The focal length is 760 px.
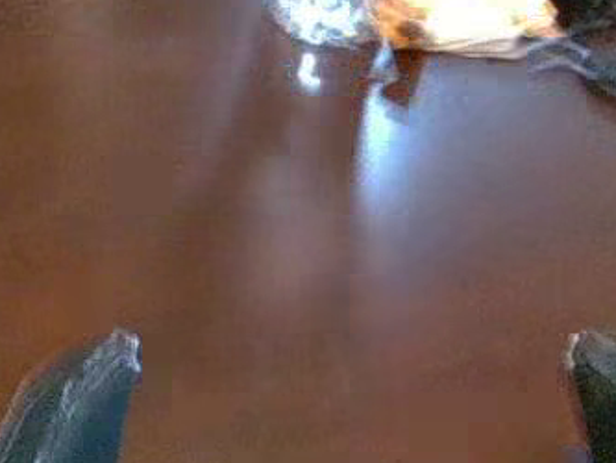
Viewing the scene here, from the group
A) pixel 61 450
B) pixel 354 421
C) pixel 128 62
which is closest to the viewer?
pixel 61 450

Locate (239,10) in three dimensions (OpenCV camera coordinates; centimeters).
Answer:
(-4.2, -13.6, 46.4)

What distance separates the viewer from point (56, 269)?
317 millimetres

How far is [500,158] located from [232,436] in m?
0.207

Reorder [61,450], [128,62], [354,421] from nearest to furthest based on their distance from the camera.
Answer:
1. [61,450]
2. [354,421]
3. [128,62]

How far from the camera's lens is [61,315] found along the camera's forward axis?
0.989 ft

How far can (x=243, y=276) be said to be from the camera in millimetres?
323

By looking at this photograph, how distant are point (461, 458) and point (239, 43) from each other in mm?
270

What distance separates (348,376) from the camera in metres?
0.297

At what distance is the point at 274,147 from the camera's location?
38.2 cm

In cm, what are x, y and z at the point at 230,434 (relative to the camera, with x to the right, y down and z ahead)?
(-2.8, 7.4, 27.6)

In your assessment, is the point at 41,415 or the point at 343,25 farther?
the point at 343,25

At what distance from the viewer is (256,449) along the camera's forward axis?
10.75 inches

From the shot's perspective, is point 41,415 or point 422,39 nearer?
point 41,415

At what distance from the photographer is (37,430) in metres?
0.081

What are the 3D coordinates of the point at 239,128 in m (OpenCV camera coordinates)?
(-0.035, -0.053, 0.389)

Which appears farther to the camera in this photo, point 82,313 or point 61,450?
point 82,313

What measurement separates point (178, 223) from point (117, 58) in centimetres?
13.1

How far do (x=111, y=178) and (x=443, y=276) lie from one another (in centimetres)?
16.0

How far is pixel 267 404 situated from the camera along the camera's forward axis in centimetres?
28.5

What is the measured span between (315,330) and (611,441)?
8.49 inches

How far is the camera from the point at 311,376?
295 mm

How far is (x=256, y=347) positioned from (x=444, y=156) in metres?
0.152
